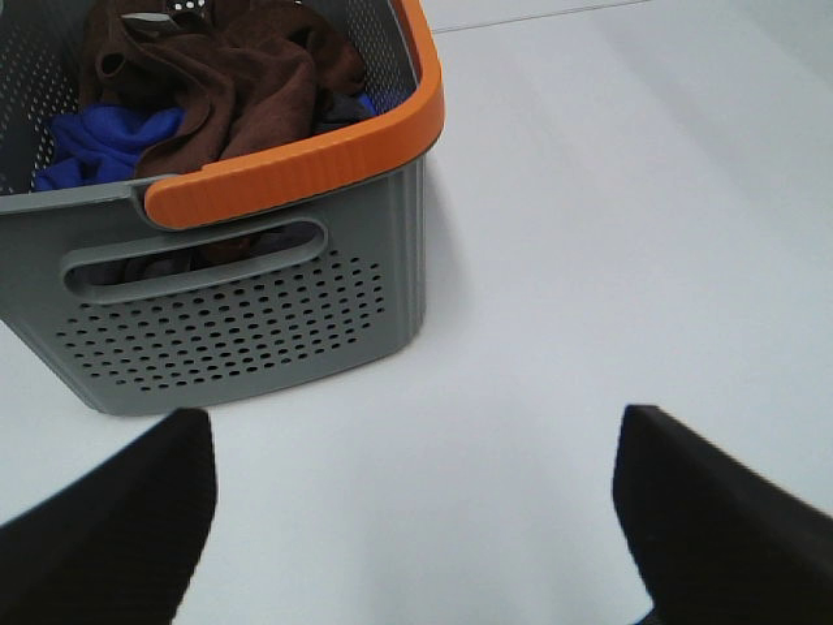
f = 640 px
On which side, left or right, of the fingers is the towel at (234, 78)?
Left
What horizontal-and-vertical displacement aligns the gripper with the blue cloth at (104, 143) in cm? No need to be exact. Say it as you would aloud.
Twenty-one centimetres left, zero centimetres up
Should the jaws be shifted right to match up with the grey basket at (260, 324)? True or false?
False
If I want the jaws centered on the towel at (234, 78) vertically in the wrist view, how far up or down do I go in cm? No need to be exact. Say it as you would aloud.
Four centimetres up
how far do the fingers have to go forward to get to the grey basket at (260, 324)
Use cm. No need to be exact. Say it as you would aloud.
Twenty-two centimetres
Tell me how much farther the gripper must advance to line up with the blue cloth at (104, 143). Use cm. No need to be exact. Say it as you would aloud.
Thirty-six centimetres
